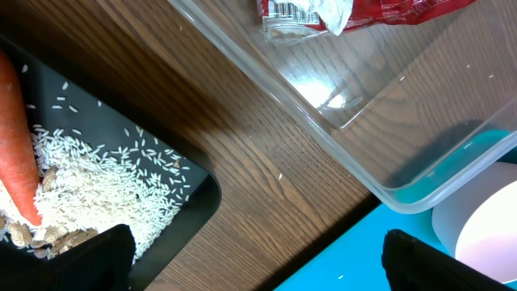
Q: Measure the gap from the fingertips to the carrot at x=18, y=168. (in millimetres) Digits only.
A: 183
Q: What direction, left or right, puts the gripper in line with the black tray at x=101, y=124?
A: left
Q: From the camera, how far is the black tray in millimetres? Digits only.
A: 189
